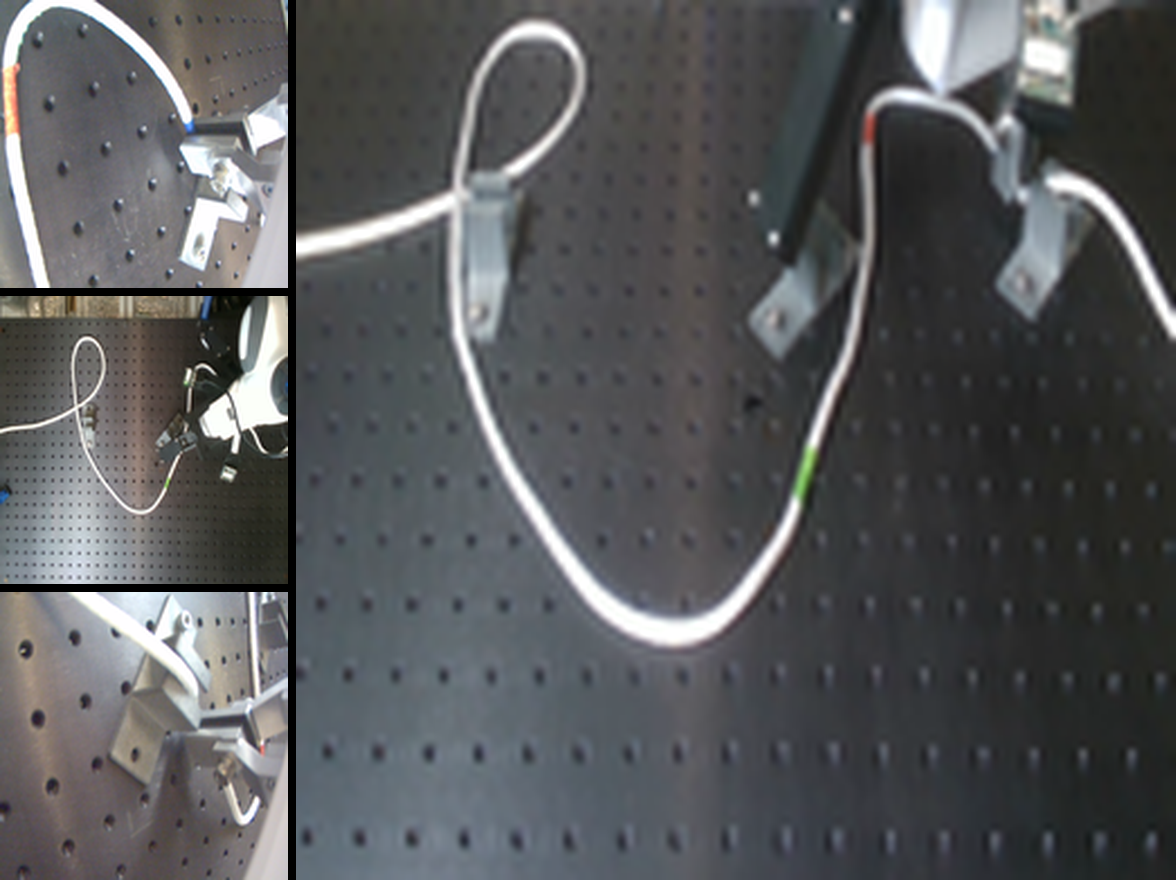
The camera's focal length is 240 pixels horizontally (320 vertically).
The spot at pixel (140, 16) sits 141 millimeters from the camera.
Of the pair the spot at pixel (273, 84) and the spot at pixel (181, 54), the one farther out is the spot at pixel (273, 84).
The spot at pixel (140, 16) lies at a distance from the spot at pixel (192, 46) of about 47 millimeters.
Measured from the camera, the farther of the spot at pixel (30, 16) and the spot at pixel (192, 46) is the spot at pixel (192, 46).
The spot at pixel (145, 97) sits 142 millimeters from the camera.
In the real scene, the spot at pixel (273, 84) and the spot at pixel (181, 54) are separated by 159 millimeters, point to point.
